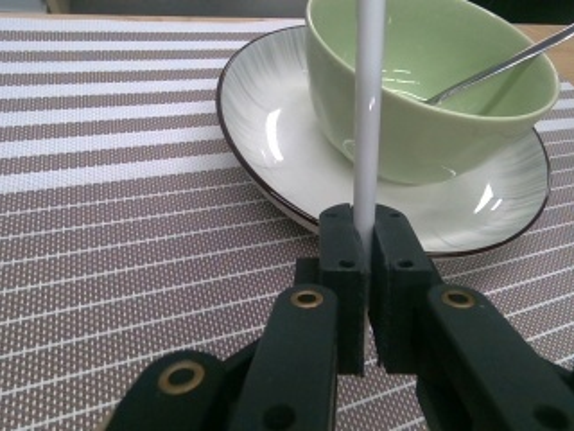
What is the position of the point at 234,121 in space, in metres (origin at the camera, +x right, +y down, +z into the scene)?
(-0.026, -0.047, 0.196)

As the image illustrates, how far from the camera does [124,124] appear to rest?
0.712 ft

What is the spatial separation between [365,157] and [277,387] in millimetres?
58

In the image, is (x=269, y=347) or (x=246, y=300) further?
(x=246, y=300)

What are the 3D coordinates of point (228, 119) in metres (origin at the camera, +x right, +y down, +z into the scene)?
(-0.027, -0.046, 0.188)

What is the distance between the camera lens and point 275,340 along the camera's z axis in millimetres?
62

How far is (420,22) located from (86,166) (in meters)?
0.195

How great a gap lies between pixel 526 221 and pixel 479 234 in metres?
0.021

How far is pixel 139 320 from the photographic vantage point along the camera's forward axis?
0.506 ft

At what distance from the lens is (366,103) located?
87 millimetres

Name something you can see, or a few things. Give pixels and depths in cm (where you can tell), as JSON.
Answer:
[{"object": "metal spoon", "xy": [530, 49], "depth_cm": 18.4}, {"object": "thin white rod", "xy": [368, 108], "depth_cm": 8.7}, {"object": "pale green bowl", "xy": [442, 81]}]

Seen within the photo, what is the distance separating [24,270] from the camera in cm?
16.1

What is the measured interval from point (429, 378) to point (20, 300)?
0.151 m

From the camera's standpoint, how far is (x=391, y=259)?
7.9 cm

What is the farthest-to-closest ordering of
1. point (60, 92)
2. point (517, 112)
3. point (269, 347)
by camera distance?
point (60, 92) → point (517, 112) → point (269, 347)

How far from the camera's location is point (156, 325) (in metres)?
0.154

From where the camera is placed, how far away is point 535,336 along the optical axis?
0.169 meters

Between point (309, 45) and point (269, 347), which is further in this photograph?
point (309, 45)
